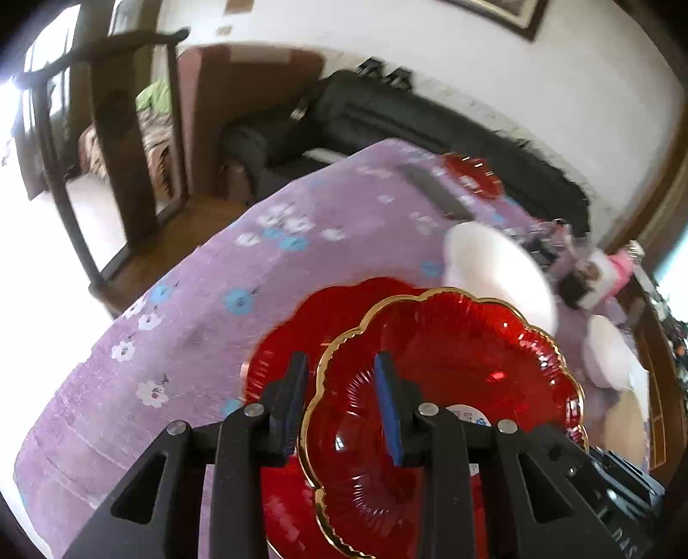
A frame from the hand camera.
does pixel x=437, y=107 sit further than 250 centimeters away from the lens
no

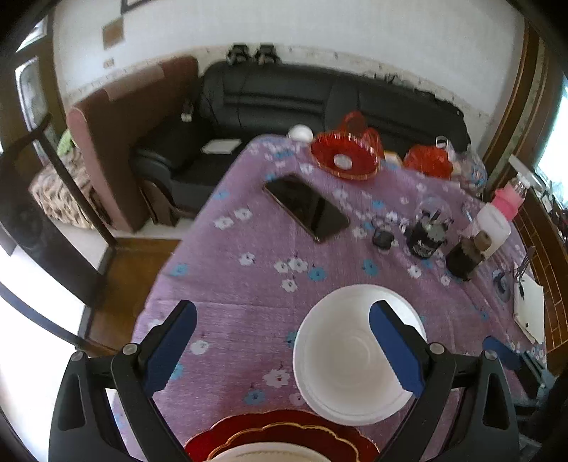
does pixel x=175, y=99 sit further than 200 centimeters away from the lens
no

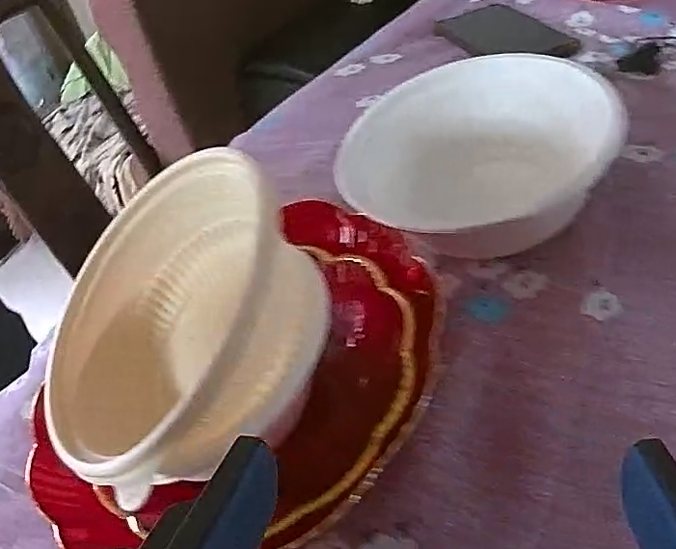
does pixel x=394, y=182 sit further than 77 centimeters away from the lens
no

